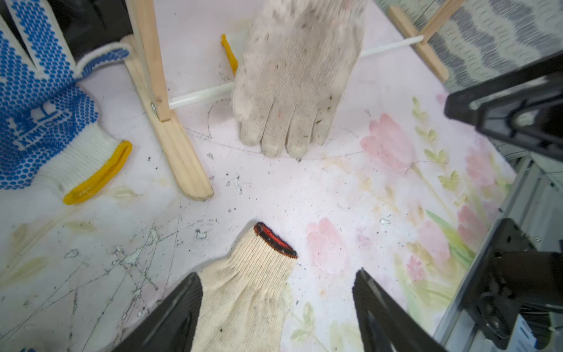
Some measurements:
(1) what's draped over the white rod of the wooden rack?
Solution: An off-white glove
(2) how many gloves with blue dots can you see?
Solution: One
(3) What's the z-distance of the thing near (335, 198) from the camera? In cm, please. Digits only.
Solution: 27.7
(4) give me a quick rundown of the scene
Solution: A floral-patterned surface has work gloves on it, one off-white with a dark and red cuff edge and one blue-dotted with a yellow cuff edge. A wooden rack with a white rod stands toward the top, with another off-white glove hanging on it. Black gripper fingers show at the bottom edge, and more dark equipment is on the right.
